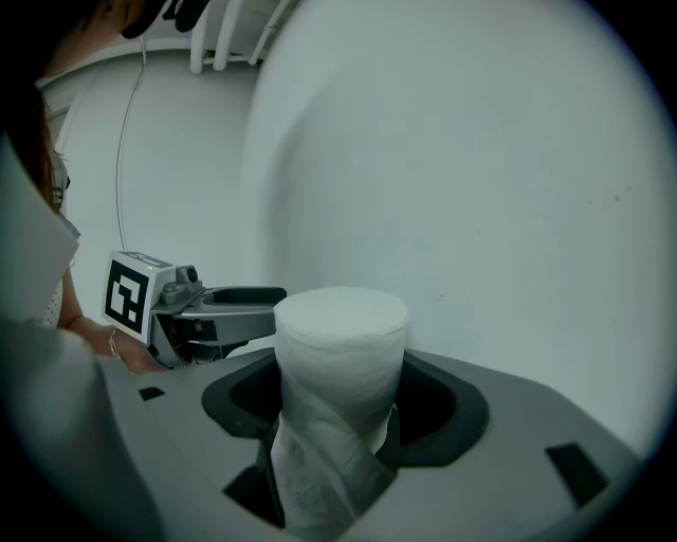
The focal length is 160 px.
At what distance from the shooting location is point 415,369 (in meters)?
0.070

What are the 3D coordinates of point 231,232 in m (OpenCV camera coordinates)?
(-0.635, -0.217, 0.816)

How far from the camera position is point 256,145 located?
0.416 m

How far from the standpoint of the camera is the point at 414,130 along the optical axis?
0.231 feet

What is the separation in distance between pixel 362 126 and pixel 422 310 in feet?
0.453

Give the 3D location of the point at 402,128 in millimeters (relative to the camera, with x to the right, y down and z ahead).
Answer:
(38, -86, 76)

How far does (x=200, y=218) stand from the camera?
0.698 m

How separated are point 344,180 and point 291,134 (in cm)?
17.2

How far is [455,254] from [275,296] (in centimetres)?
21.4

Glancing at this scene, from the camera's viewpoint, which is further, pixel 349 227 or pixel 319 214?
pixel 319 214

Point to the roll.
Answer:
(342, 339)

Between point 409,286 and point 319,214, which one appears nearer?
point 409,286

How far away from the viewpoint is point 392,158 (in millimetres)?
86

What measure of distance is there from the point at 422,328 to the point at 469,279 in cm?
3.9

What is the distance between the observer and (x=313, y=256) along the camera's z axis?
0.588ft

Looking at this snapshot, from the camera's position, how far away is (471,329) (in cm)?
6.3

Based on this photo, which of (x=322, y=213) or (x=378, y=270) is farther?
(x=322, y=213)

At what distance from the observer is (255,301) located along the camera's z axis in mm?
205
